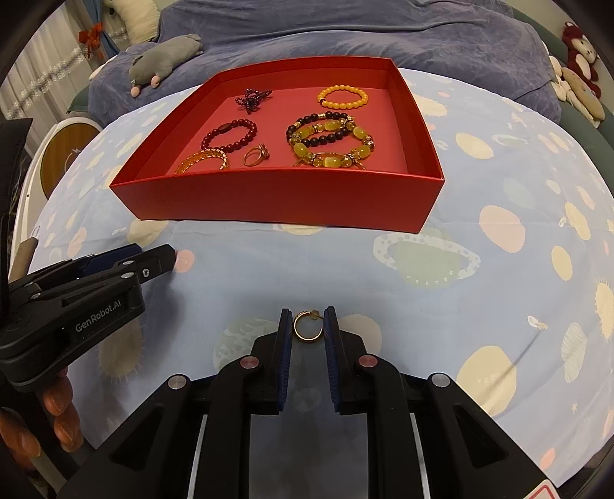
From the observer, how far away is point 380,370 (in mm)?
71

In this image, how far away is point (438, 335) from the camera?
0.114m

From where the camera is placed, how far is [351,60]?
0.727 ft

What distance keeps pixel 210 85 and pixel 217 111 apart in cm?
4.4

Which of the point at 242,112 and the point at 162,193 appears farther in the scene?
the point at 242,112

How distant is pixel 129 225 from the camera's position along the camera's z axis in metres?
0.186

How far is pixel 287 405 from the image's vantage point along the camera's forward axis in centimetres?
10.8

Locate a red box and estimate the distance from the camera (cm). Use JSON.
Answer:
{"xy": [276, 203], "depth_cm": 14.0}

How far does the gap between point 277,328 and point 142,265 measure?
0.091 meters

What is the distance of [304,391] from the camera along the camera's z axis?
110mm

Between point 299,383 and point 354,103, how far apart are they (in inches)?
10.55

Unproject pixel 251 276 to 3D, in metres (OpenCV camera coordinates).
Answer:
(-0.036, 0.011, 0.145)

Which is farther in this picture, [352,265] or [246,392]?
[352,265]

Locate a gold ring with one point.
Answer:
(255, 155)

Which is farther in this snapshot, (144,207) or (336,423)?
(144,207)

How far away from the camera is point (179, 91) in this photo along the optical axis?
0.682m

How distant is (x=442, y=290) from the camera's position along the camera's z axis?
0.413 feet

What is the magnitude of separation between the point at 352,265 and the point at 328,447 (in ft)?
0.346

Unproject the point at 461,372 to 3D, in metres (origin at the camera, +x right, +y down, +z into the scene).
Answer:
(0.086, 0.064, 0.102)
